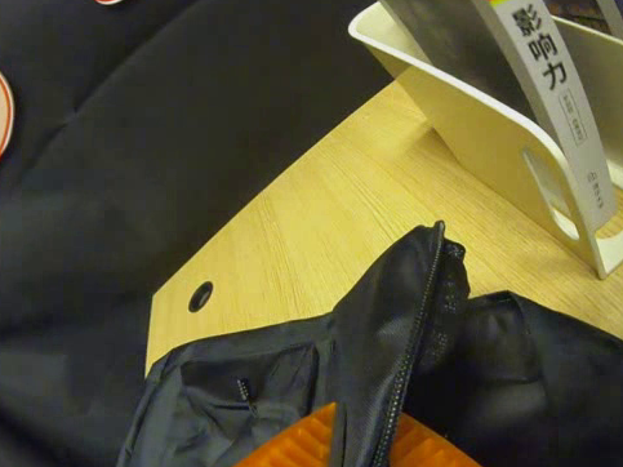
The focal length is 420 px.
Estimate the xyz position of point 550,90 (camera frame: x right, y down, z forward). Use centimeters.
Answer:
(11.9, -8.4, 17.3)

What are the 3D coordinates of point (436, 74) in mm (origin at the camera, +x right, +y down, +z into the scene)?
(71, -107, 218)

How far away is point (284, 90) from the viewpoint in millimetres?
572

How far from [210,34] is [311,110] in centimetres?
20.3

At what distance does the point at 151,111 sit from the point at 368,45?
370mm

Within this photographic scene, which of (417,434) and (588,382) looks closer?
(417,434)

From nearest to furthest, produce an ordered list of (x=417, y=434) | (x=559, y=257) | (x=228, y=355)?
(x=417, y=434) → (x=559, y=257) → (x=228, y=355)

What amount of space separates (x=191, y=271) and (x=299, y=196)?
253 millimetres

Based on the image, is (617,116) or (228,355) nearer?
(617,116)

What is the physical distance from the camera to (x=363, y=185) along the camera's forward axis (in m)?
0.47

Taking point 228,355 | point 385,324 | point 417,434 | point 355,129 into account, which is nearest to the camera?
point 417,434

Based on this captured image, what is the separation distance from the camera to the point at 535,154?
180 mm

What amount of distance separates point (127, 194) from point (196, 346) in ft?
1.16

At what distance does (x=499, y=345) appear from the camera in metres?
0.20

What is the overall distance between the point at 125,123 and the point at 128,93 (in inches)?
2.00

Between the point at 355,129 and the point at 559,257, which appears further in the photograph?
the point at 355,129

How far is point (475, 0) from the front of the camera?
0.15 meters

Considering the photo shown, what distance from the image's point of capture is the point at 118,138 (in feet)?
1.79

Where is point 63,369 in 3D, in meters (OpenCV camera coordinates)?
(-0.574, 0.340, 0.772)

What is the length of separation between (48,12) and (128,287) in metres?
0.56

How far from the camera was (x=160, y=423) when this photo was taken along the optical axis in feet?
1.03

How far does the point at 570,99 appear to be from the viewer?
17.7cm

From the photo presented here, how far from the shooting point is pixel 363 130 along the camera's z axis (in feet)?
1.83
